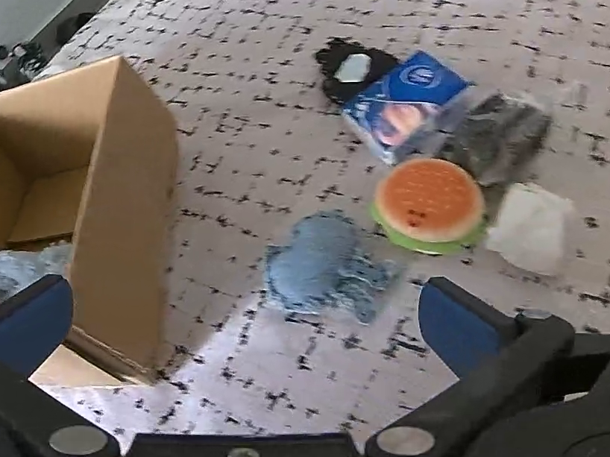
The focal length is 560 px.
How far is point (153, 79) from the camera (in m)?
0.510
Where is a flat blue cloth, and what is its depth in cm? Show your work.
Location: (325, 267)
Edge pixels: (266, 256), (397, 273)
Span in the image = √((397 - 266)² + (273 - 256)²) = 132 px
True span ≈ 7.5 cm
Depth = focal length · true span / span in the image = 560 · 7.5 / 132 = 31.8 cm
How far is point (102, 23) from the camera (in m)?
0.595
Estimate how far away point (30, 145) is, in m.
0.428
